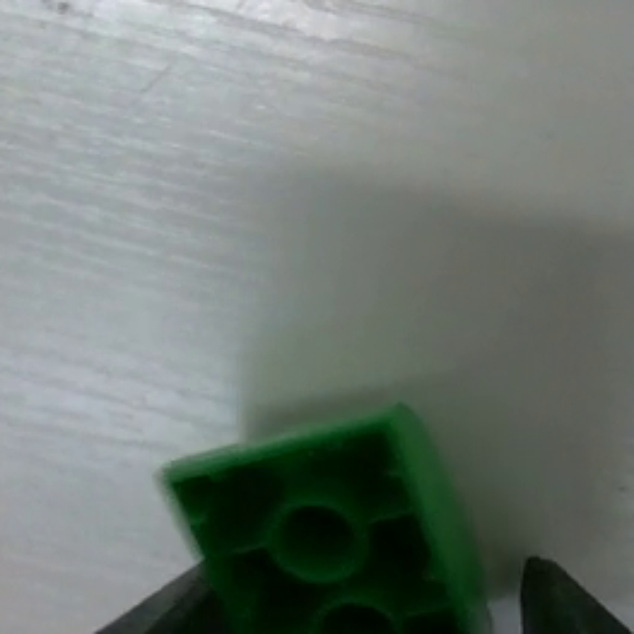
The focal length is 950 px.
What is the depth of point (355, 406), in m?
0.138
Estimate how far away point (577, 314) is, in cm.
12.8
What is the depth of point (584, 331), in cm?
12.9
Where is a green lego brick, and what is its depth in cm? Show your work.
Position in the image: (331, 533)
Endpoints: (225, 609), (476, 549)
Size in pixels = sqrt((476 - 225)**2 + (609 - 549)**2) = 258 px
Physical size ~ 3.7 cm
Distance from the camera = focal length * physical size / size in pixels = 950 * 3.7 / 258 = 13.6 cm
